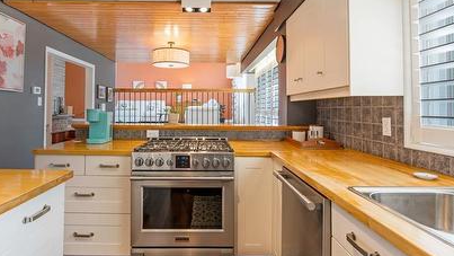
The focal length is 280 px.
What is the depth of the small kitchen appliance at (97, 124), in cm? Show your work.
Opposite edges: (99, 108), (99, 144)
Real span ≈ 33.7 cm
Span in the image = 144 - 108 = 36 px
Distance from the camera = focal length × real span / span in the image = 280 × 33.7 / 36 = 262.1 cm
